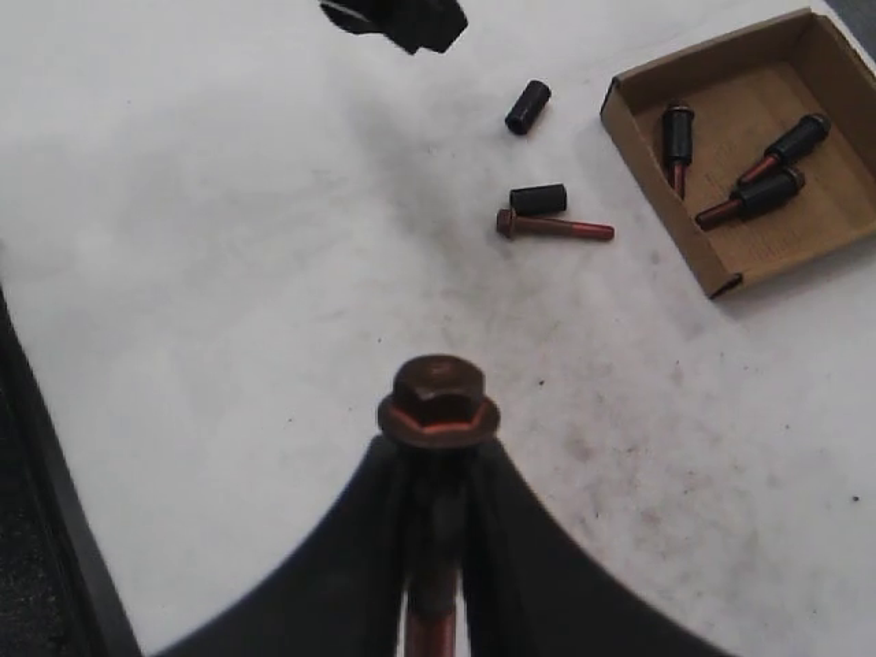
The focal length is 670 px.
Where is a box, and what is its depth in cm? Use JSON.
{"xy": [749, 82], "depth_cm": 46.9}
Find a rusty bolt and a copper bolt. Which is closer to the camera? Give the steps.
Rusty bolt: pixel (435, 409), depth ≈ 10.2 cm
Copper bolt: pixel (509, 222), depth ≈ 41.2 cm
Comparison: 10.2 < 41.2
Closer to the camera: rusty bolt
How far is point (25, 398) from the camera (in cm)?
38.5
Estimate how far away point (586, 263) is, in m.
0.421
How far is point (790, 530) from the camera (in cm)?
36.7
